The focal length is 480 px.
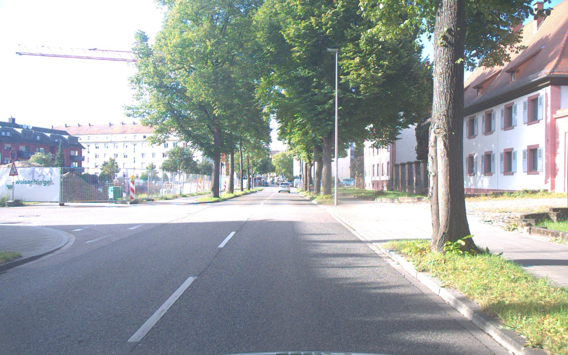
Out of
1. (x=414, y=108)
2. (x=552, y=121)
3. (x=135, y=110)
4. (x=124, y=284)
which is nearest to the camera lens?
(x=124, y=284)

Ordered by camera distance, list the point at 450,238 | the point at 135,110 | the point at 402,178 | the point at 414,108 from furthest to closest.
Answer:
the point at 402,178 > the point at 135,110 > the point at 414,108 > the point at 450,238

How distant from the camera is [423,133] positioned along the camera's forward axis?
52.8 m

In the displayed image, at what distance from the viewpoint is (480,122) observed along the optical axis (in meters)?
37.5

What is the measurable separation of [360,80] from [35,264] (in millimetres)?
21470

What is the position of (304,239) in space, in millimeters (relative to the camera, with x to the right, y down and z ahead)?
(382, 1492, 11542)

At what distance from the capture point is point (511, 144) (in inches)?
1273

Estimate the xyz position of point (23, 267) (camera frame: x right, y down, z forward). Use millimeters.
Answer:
(-4736, 1579, 8546)

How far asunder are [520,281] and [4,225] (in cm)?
1622

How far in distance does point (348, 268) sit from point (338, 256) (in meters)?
1.08

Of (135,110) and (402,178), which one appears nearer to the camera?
(135,110)

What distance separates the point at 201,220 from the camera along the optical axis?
56.0 feet

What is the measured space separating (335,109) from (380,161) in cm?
4602

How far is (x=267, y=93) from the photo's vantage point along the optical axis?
41429 mm

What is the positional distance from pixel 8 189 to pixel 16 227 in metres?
11.9

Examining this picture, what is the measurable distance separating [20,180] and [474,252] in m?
25.4

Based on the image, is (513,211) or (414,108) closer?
(513,211)

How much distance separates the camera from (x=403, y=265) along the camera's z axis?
26.4 feet

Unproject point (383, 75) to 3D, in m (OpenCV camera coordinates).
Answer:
(5.37, -5.37, 27.11)

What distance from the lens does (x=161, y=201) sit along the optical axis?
98.9 ft

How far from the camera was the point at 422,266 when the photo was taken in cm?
736

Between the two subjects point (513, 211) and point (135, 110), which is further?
point (135, 110)

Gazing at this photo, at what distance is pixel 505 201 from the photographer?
22.0 m
